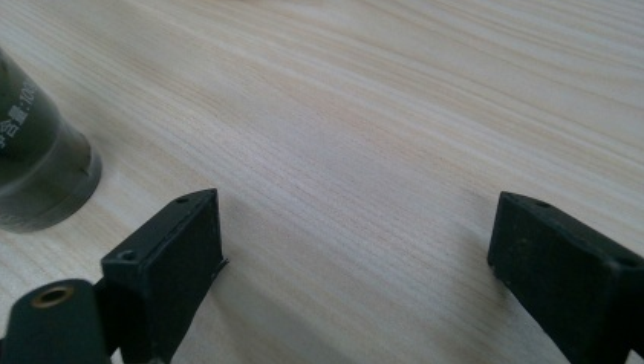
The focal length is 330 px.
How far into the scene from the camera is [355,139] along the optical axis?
0.402 ft

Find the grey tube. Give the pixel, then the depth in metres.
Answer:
[34,162], 0.088 metres

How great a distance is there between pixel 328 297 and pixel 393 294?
1.9 cm

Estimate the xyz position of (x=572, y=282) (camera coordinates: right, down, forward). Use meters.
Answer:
(0.047, 0.019, 0.062)

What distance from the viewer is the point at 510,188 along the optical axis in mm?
113

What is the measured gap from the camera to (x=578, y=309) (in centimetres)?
6.1

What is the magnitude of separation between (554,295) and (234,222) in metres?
0.086

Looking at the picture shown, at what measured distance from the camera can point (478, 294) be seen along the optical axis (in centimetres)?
9.6

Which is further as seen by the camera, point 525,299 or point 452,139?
point 452,139

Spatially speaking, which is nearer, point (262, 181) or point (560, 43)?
point (262, 181)

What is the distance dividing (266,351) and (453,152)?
0.090 metres

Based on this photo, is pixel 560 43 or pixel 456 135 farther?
pixel 560 43

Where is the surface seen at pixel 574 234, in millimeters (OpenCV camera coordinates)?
(49, 10, 64)

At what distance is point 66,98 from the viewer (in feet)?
0.436

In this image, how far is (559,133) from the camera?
0.407ft

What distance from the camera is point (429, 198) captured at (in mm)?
111

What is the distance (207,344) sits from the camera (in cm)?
9.0

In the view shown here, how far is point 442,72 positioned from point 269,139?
3.08 inches
